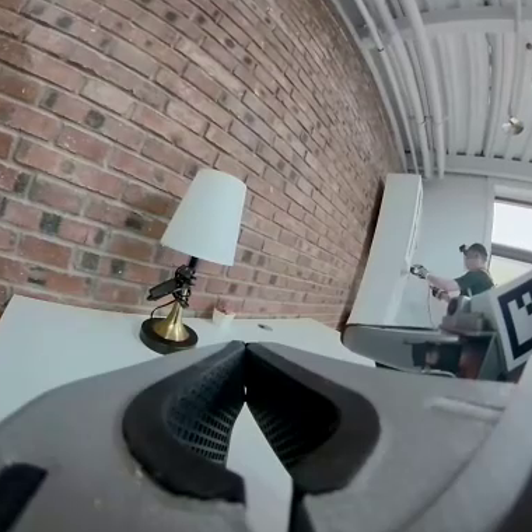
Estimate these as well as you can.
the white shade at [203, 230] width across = 12.3 cm
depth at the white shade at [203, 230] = 38.4 cm
